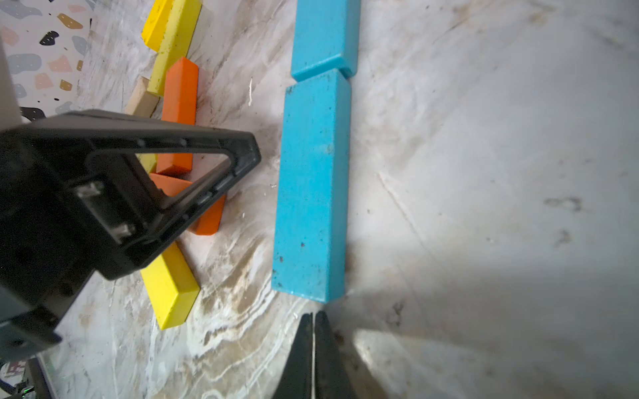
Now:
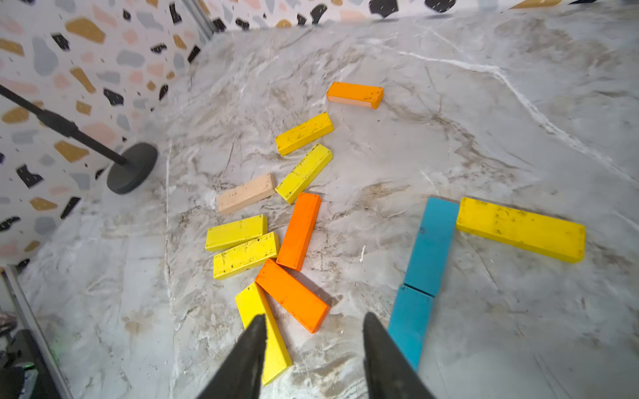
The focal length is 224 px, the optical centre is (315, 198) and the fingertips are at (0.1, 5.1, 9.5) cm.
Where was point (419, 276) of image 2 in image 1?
[311, 45]
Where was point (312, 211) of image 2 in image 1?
[179, 80]
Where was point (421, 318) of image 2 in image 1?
[324, 112]
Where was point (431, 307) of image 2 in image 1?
[344, 89]
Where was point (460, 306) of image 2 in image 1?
[402, 55]
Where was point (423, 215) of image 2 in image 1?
out of view
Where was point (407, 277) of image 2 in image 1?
[293, 65]
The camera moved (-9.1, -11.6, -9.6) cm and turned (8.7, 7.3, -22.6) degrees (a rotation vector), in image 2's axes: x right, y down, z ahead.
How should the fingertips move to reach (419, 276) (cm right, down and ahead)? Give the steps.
In image 1: (311, 45)
Lens distortion: small
Without the rotation = (311, 45) rotated by (-8.7, -7.3, 22.6) degrees = (332, 94)
Parallax in y = 94 - 276 = -182 px
Pixels from centre = 94 - 198 = -104 px
Depth = (focal length * move down - pixels from centre * move ahead) / parallax = (224 * (-11.6) - (-104) * (-9.6)) / (-182) = (-2598.4 - 998.4) / (-182) = -3596.8 / (-182) = 19.8 cm
Right of the camera ~ 9.3 cm
Down from the camera ~ 6.5 cm
From the fingertips = (right, down, depth) - fingertips = (9.3, 6.5, 19.8) - (0.1, 5.1, 9.5) = (9.2, 1.4, 10.3) cm
If I closed now, would that point be between the fingertips? no
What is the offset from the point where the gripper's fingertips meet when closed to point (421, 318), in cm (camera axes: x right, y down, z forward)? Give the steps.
In image 1: (324, 112)
Lens distortion: small
Without the rotation = (324, 112) rotated by (-8.7, -7.3, 22.6) degrees = (321, 153)
Parallax in y = 153 - 318 = -165 px
Pixels from centre = 153 - 198 = -45 px
Depth = (focal length * move down - pixels from centre * move ahead) / parallax = (224 * (-11.6) - (-45) * (-9.6)) / (-165) = (-2598.4 - 432) / (-165) = -3030.4 / (-165) = 18.4 cm
Right of the camera ~ 8.8 cm
Down from the camera ~ 9.2 cm
From the fingertips = (right, down, depth) - fingertips = (8.8, 9.2, 18.4) - (0.1, 5.1, 9.5) = (8.7, 4.1, 8.9) cm
If I closed now, would that point be between the fingertips? no
